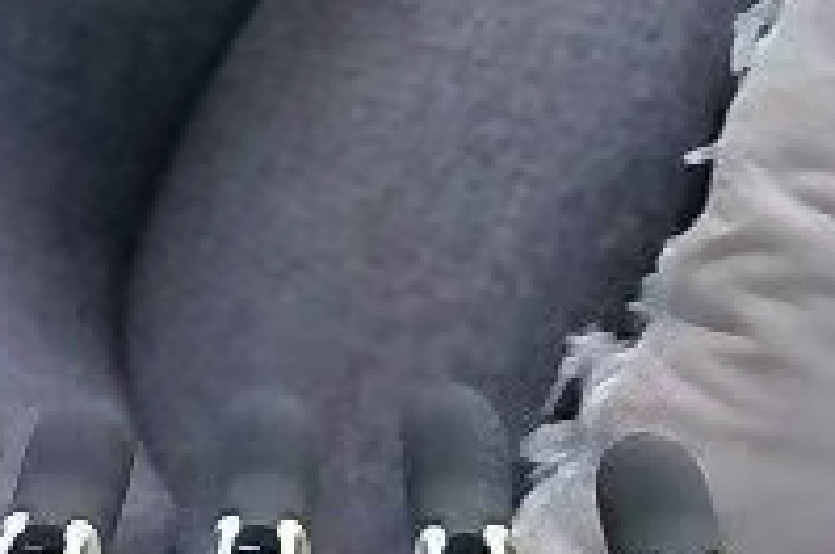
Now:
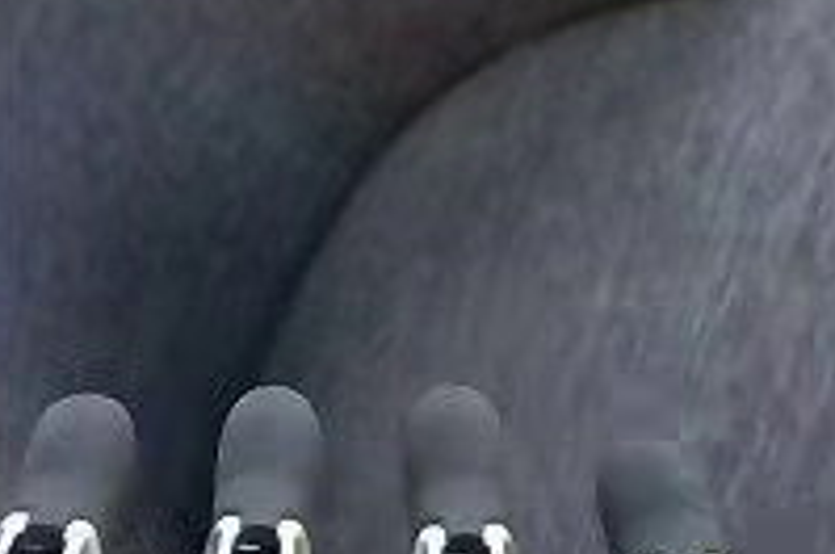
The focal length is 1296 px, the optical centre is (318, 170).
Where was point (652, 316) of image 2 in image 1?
[383, 99]
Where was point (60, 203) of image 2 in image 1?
out of view
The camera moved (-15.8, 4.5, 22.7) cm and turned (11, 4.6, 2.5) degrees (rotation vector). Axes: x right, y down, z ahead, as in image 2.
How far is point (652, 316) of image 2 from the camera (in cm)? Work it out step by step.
Match in image 1: (383, 99)
Lens distortion: small
Without the rotation = (383, 99) rotated by (-11, -4.6, -2.5) degrees = (281, 349)
Disparity in x = 281 - 652 = -371 px
Pixels from centre = 281 - 318 = -37 px
Depth = (focal length * move right - pixels from centre * move ahead) / disparity = (1296 * (-15.8) - (-37) * 22.7) / (-371) = (-20476.8 - (-839.9)) / (-371) = -19636.9 / (-371) = 52.9 cm
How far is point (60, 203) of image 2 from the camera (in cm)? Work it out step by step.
Match in image 1: out of view, so can't triangulate
Estimated depth ~ 81.6 cm
